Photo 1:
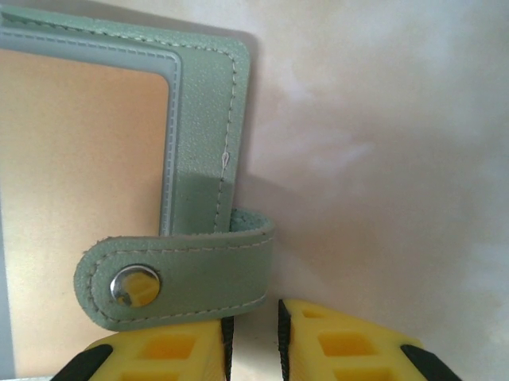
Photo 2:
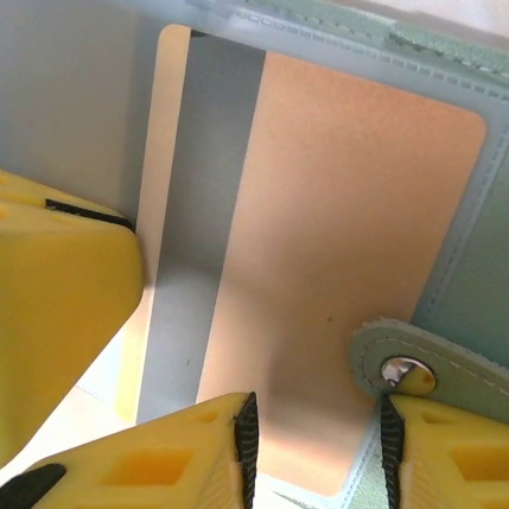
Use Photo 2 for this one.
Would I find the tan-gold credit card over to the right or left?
right
